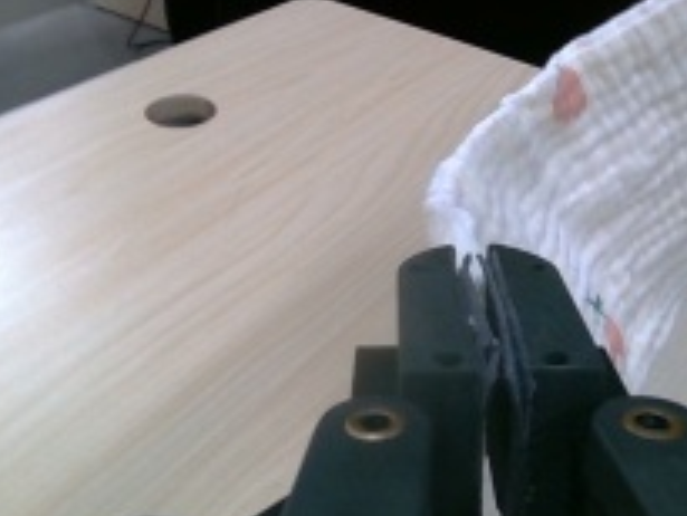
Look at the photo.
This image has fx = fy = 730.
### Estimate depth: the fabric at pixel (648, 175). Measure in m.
approx. 0.177m

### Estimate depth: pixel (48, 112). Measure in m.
approx. 0.523m

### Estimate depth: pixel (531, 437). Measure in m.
approx. 0.075m

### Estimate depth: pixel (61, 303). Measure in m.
approx. 0.376m

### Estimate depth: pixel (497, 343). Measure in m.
approx. 0.089m

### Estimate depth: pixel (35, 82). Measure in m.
approx. 1.684m

